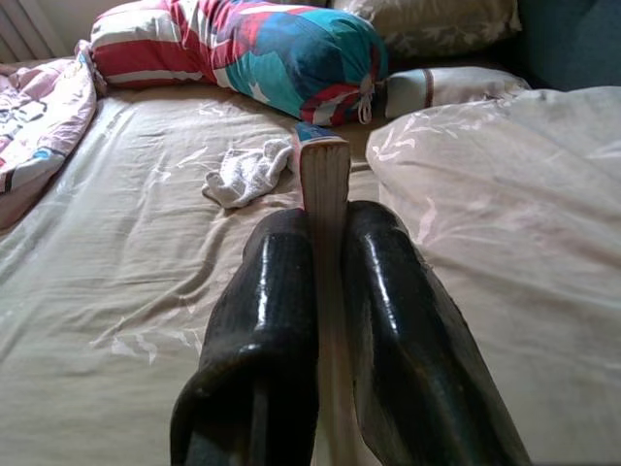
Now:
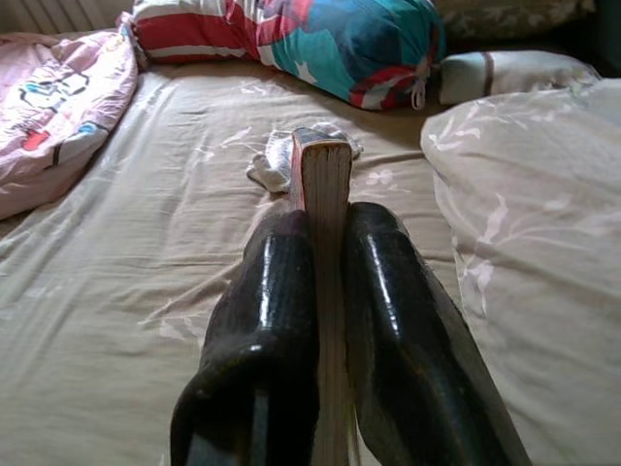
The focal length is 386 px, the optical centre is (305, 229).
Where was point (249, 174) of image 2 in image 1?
[204, 192]
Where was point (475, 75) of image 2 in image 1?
[417, 90]
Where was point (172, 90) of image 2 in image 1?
[131, 114]
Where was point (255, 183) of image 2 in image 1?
[210, 200]
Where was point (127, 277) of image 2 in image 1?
[80, 298]
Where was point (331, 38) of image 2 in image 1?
[279, 60]
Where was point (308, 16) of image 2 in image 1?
[256, 39]
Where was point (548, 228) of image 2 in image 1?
[471, 227]
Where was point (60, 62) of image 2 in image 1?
[17, 90]
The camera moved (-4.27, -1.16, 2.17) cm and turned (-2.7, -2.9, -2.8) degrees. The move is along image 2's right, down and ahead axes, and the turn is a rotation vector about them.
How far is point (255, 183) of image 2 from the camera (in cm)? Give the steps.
Match in image 1: (210, 200)
Lens distortion: small
With the camera's turn undone = (210, 200) rotated by (2.7, 2.9, 2.8) degrees = (232, 178)
Shift in x = 232 - 255 = -23 px
Pixels from centre = 232 - 305 = -73 px
Depth = (focal length * move right - pixels from centre * move ahead) / shift = (386 * (-4.27) - (-73) * 2.17) / (-23) = (-1648.22 - (-158.41)) / (-23) = -1489.81 / (-23) = 64.8 cm
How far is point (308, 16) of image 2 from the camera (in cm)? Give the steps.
Match in image 1: (256, 39)
Lens distortion: small
With the camera's turn undone = (256, 39) rotated by (2.7, 2.9, 2.8) degrees = (285, 15)
Shift in x = 285 - 308 = -23 px
Pixels from centre = 285 - 305 = -20 px
Depth = (focal length * move right - pixels from centre * move ahead) / shift = (386 * (-4.27) - (-20) * 2.17) / (-23) = (-1648.22 - (-43.4)) / (-23) = -1604.82 / (-23) = 69.8 cm
